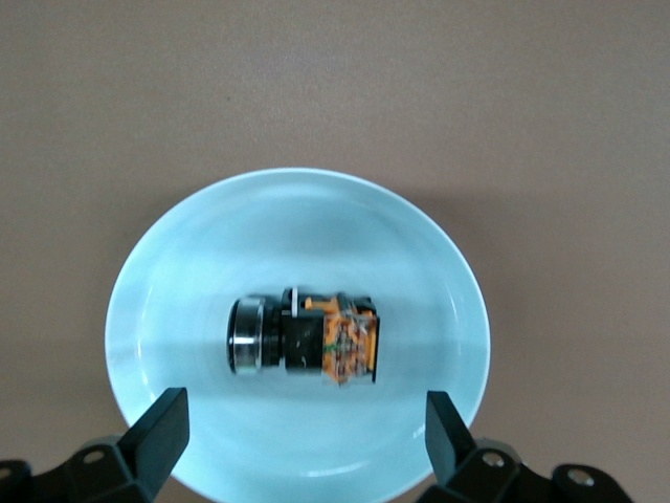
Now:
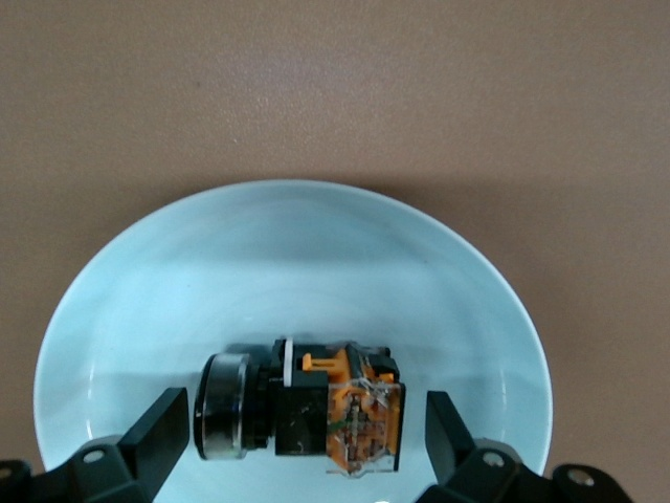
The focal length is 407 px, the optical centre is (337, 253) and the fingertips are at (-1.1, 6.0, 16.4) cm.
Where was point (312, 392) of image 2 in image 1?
[312, 321]
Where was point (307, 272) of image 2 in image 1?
[309, 243]
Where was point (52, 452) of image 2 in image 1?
[116, 374]
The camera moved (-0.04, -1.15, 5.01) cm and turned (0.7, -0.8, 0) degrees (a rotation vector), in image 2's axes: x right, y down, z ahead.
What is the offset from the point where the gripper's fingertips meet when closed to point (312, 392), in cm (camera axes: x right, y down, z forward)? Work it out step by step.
Match in image 1: (312, 321)
Lens distortion: small
Corrected for the turn = (312, 321) rotated by (-0.7, 0.8, 0) degrees = (318, 326)
Parallax in y = 326 − 392 = -66 px
Pixels from centre = 326 − 253 = 73 px
Depth = (focal length × move down − pixels from centre × move ahead) ÷ parallax = (407 × (-1.15) − 73 × 5.01) ÷ (-66) = (-468.05 − 365.73) ÷ (-66) = -833.78 ÷ (-66) = 12.6 cm
Right of the camera = (x − centre x) × depth ÷ focal length = (312 − 337) × 12.6 ÷ 407 = -0.8 cm
Down from the camera = (y − centre y) × depth ÷ focal length = (392 − 253) × 12.6 ÷ 407 = 4.3 cm
From the fingertips = (right, down, depth) − fingertips = (-0.8, 4.3, 12.6) − (-1.1, 6.0, 16.4) = (0.3, -1.7, -3.8) cm
Between the fingers? no
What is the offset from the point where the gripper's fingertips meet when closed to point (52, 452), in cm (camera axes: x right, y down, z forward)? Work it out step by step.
Match in image 1: (116, 374)
Lens distortion: small
Corrected for the turn = (116, 374) rotated by (-0.7, 0.8, 0) degrees = (123, 379)
Parallax in y = 379 − 452 = -73 px
Pixels from centre = 379 − 253 = 126 px
Depth = (focal length × move down − pixels from centre × move ahead) ÷ parallax = (407 × (-1.15) − 126 × 5.01) ÷ (-73) = (-468.05 − 631.26) ÷ (-73) = -1099.31 ÷ (-73) = 15.1 cm
Right of the camera ≈ -10.7 cm
Down from the camera ≈ 7.5 cm
From the fingertips = (right, down, depth) − fingertips = (-10.7, 7.5, 15.1) − (-1.1, 6.0, 16.4) = (-9.6, 1.5, -1.3) cm
Between the fingers? no
